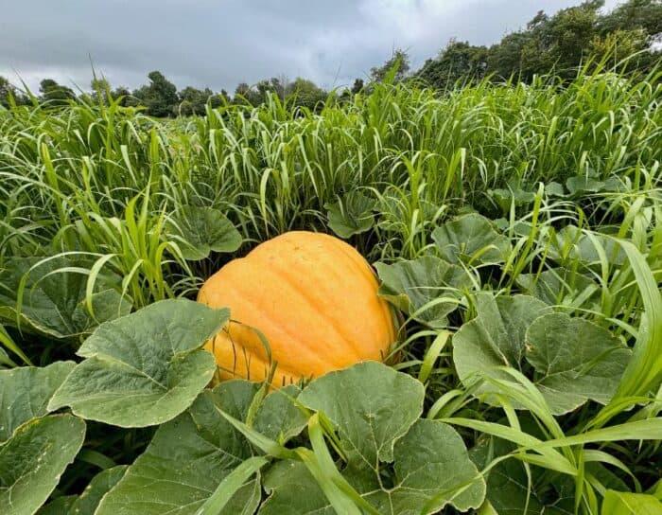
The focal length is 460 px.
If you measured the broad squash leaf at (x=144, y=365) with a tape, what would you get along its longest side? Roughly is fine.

14 inches

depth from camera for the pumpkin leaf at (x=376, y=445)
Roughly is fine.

29 inches

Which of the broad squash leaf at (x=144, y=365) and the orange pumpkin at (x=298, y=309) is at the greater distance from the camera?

the orange pumpkin

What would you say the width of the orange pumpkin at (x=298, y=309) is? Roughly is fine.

18 inches

